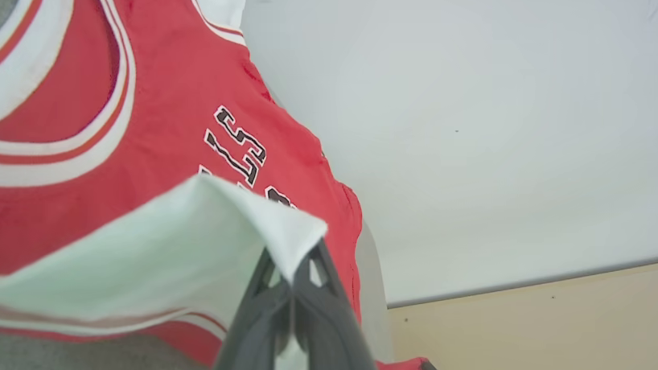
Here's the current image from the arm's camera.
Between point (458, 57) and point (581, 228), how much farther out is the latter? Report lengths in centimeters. It's 41.6 centimeters farther away.
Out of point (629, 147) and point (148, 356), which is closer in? Point (148, 356), I think.
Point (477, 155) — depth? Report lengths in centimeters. It's 82.1 centimeters away.
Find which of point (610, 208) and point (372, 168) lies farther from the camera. Point (610, 208) is deeper.
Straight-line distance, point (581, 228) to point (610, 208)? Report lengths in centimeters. Estimated: 8.6 centimeters.
